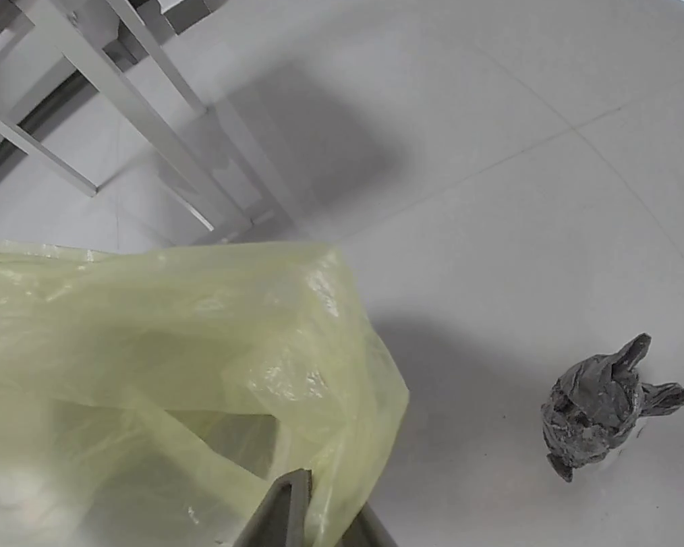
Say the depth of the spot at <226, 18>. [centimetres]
about 91.1 centimetres
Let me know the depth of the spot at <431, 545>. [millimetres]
about 311 millimetres
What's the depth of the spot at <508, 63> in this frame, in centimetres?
about 54.9 centimetres
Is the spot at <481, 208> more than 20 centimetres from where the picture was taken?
yes
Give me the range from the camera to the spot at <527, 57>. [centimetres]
about 54.5 centimetres
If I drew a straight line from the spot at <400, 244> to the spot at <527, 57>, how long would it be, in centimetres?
about 44.9 centimetres
